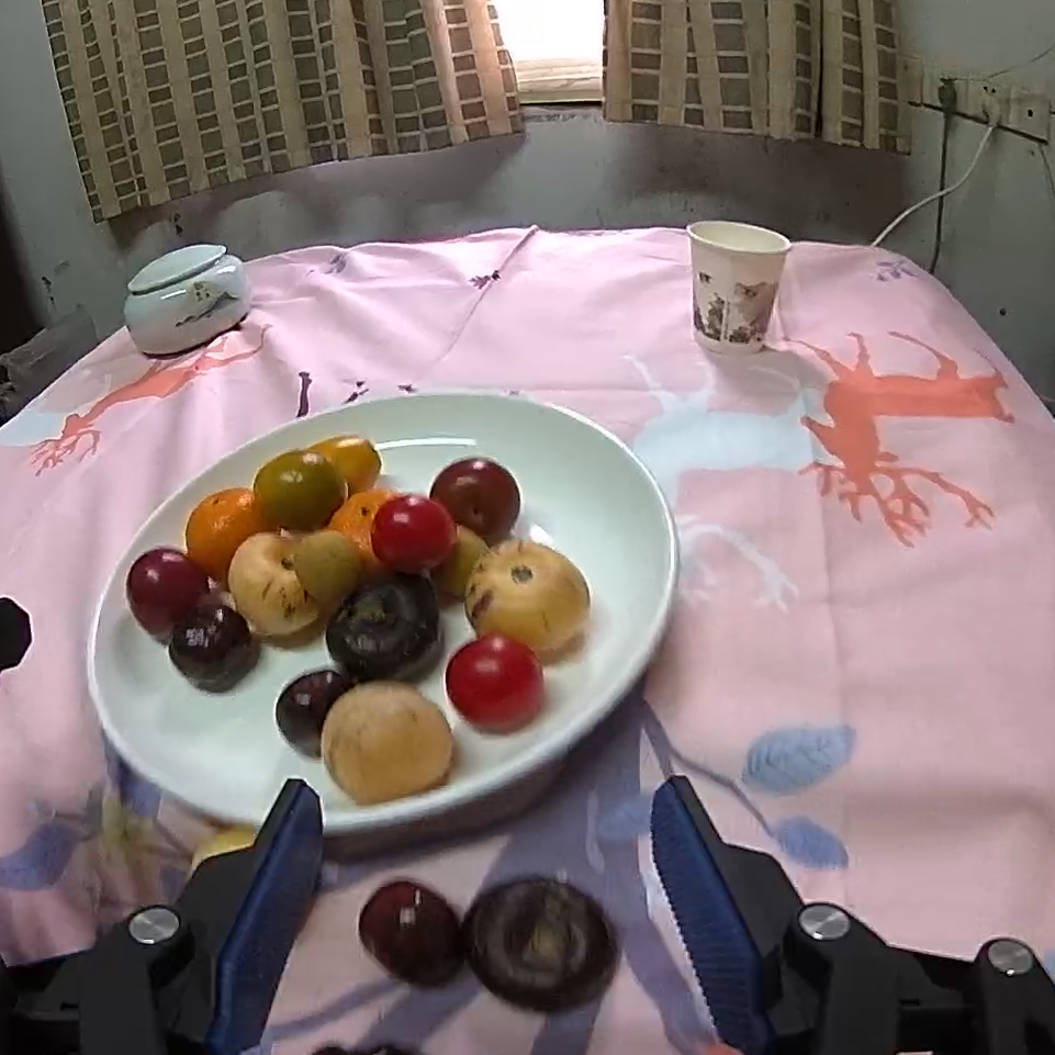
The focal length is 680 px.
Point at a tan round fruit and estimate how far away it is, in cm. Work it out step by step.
Position in the image: (386, 738)
Edge pixels: (322, 757), (448, 724)
Apparent span = √((448 - 322)² + (757 - 724)²) = 130 px
True span ≈ 4.1 cm
Distance = focal length × true span / apparent span = 680 × 4.1 / 130 = 21.4 cm
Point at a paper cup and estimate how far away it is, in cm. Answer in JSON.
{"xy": [740, 262], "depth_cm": 37.2}
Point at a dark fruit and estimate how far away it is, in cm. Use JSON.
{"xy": [411, 931], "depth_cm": 17.6}
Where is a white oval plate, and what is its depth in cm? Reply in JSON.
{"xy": [594, 505], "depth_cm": 30.1}
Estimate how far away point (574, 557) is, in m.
0.29
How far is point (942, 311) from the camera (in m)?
0.44
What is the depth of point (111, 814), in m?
0.23
